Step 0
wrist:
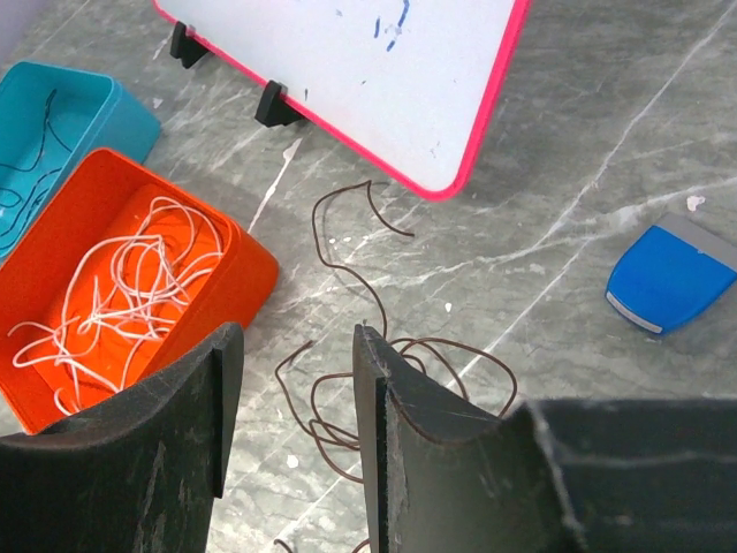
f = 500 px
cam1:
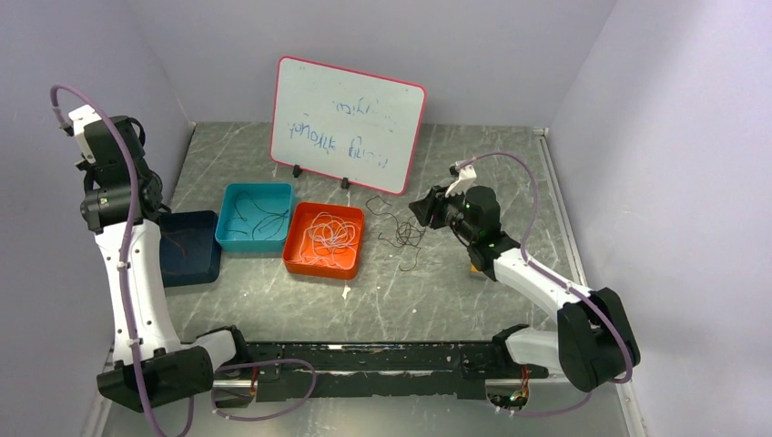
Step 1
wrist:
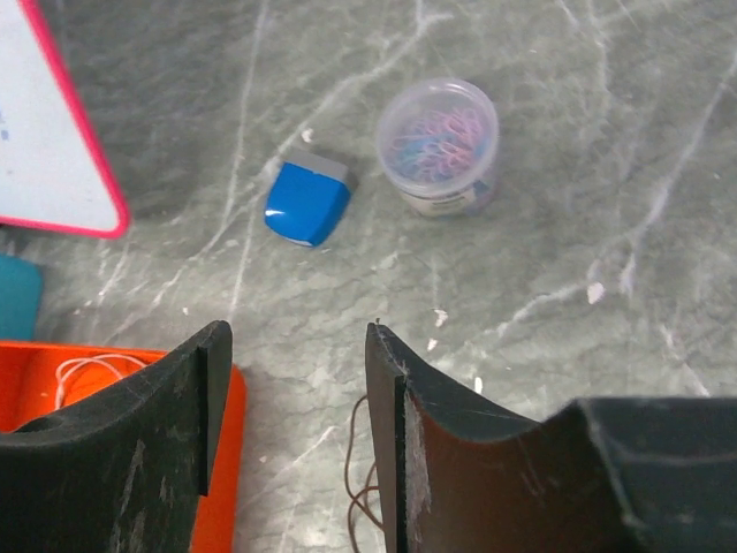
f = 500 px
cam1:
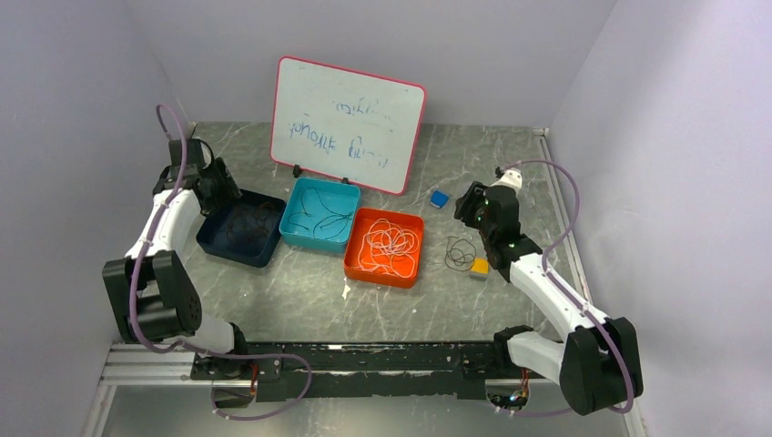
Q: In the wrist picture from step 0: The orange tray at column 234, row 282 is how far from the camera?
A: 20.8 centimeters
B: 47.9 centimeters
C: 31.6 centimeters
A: C: 31.6 centimeters
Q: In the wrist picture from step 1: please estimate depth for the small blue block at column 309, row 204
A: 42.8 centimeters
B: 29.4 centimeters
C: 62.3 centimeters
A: B: 29.4 centimeters
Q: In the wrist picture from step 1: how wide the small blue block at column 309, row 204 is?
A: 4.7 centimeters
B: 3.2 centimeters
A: A: 4.7 centimeters
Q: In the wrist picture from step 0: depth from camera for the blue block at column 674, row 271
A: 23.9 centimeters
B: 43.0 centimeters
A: A: 23.9 centimeters
